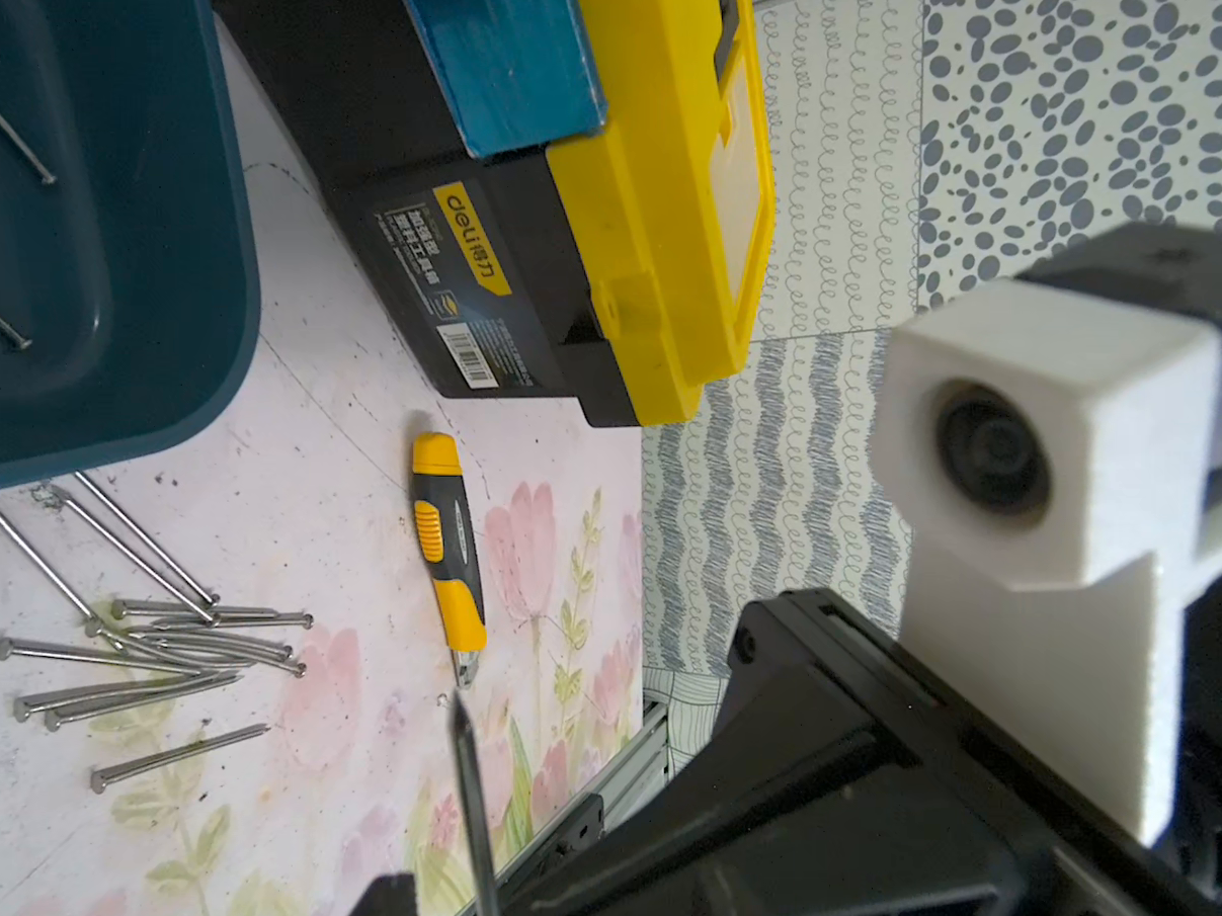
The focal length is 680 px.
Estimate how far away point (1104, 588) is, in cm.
9.7
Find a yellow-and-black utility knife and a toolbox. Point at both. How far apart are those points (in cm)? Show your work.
Yellow-and-black utility knife: pixel (442, 521), depth ≈ 38.8 cm
Toolbox: pixel (551, 204), depth ≈ 27.1 cm
Difference across the image ≈ 13.3 cm
Depth difference = 38.8 - 27.1 = 11.7 cm
Total distance = √(difference across the image² + depth difference²) = √(13.3² + 11.7²) = 17.7 cm
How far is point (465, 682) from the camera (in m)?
0.442
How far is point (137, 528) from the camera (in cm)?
25.2
